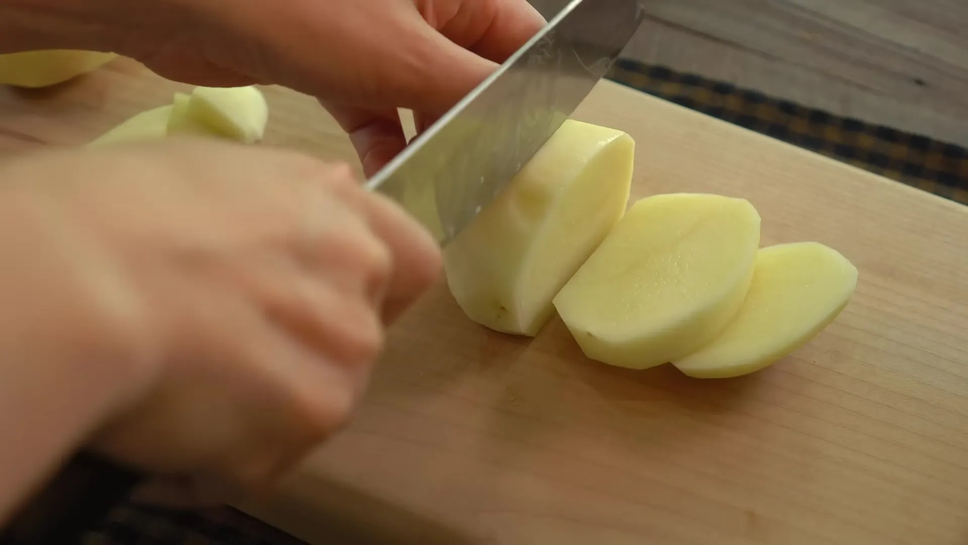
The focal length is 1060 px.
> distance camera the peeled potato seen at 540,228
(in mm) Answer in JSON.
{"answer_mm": 323}
